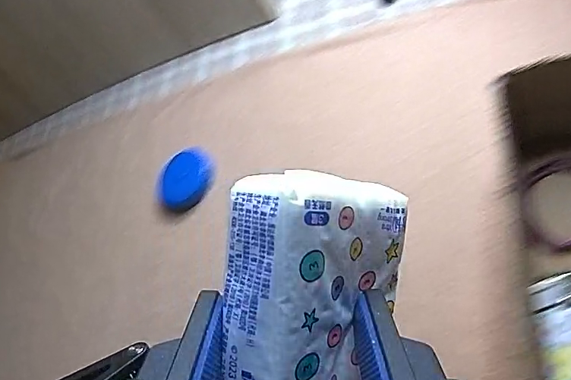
Query: Ignoring the half of the frame that the blue disc is missing from, which half remains to look at, right or left?
Result: Left.
Query: Should the operator aim the camera further right or left to push the blue disc out of the frame sooner?
Result: Right.
